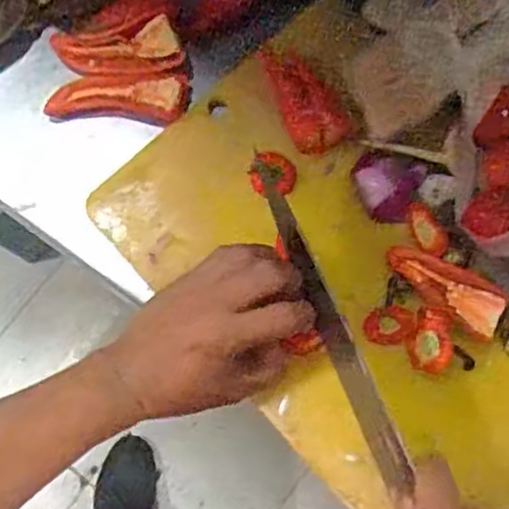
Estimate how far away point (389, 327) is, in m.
0.435
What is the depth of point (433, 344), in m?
0.418
